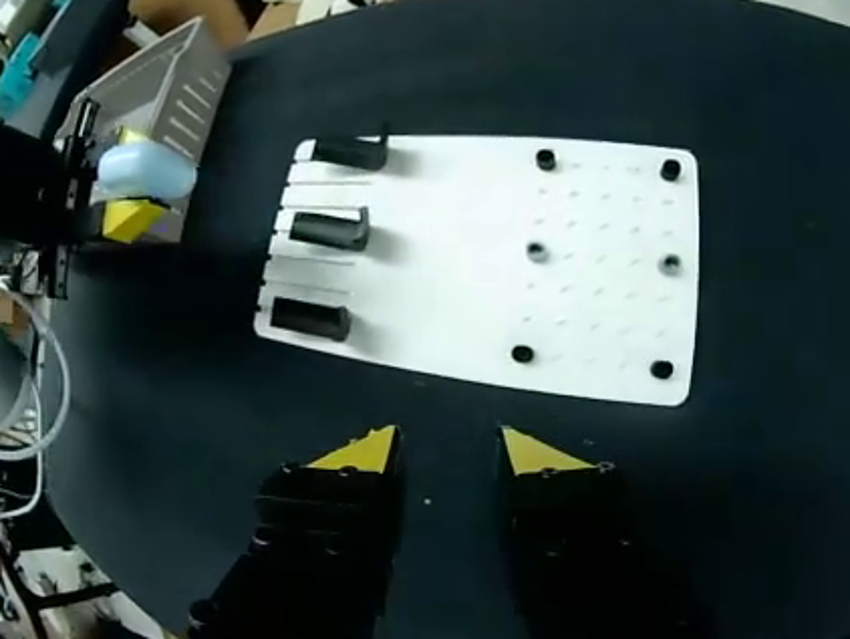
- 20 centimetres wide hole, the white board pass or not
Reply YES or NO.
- YES
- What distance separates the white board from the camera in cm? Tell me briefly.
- Around 26.3 centimetres.
